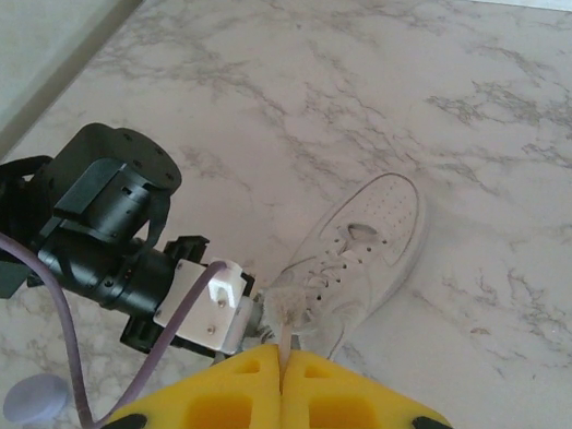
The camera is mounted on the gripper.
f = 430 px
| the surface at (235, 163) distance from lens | 521 mm |
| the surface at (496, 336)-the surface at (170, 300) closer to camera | the surface at (170, 300) |
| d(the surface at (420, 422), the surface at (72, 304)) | 505 mm |
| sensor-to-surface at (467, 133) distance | 454 mm |
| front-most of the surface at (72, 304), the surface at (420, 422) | the surface at (420, 422) |
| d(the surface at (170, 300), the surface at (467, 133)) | 348 mm |
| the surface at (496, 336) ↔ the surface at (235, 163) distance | 330 mm |
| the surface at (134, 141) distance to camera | 291 mm |
